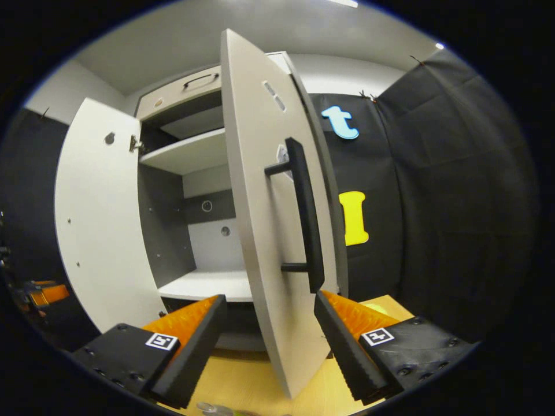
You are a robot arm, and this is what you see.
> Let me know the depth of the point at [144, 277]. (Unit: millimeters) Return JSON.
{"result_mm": 347}
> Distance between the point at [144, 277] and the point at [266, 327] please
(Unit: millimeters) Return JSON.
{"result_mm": 386}
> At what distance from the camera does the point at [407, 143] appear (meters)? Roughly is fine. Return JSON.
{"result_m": 0.78}
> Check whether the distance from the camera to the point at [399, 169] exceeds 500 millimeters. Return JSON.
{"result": true}
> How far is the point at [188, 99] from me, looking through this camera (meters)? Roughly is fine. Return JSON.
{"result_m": 0.40}
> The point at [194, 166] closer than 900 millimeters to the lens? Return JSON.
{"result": true}
